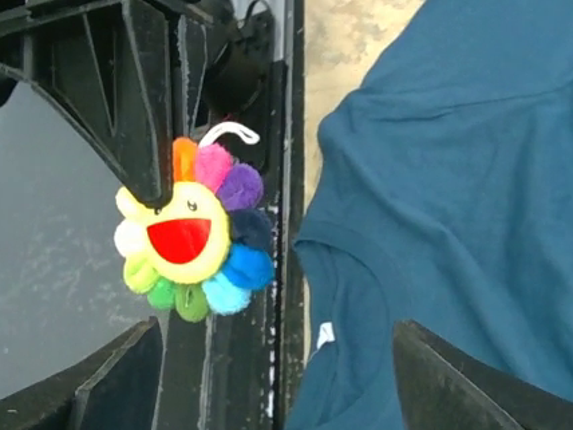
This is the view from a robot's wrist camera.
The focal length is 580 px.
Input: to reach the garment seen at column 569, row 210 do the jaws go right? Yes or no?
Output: yes
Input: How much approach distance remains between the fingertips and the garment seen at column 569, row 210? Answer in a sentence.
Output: The garment seen at column 569, row 210 is 7.7 inches ahead.
